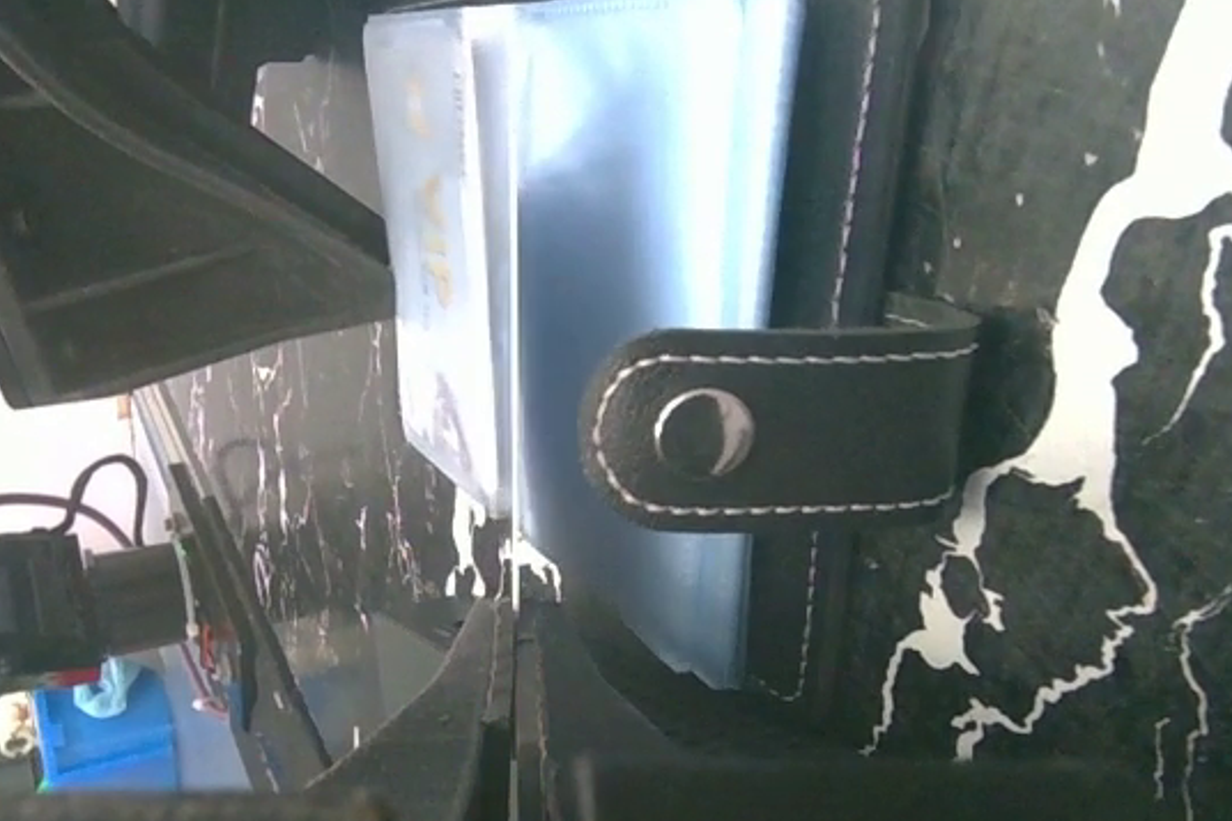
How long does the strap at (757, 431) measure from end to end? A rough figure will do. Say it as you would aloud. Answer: four centimetres
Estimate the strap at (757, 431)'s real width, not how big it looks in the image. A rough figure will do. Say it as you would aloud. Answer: two centimetres
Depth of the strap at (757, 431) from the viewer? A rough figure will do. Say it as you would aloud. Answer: eleven centimetres
